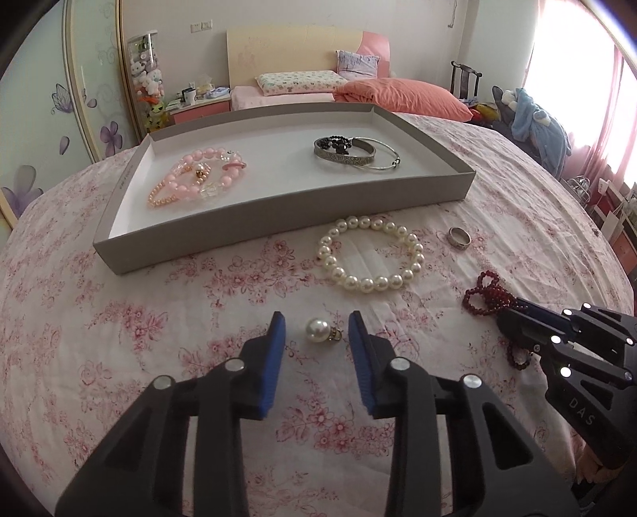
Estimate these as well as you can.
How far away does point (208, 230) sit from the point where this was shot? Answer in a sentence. In camera coordinates, point (208, 230) has a depth of 5.5 inches.
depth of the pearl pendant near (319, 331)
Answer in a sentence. Along the camera's viewing axis, the pearl pendant near (319, 331) is 4.8 inches out.
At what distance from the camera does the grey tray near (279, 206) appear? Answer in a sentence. The grey tray near (279, 206) appears at a camera distance of 5.8 inches.
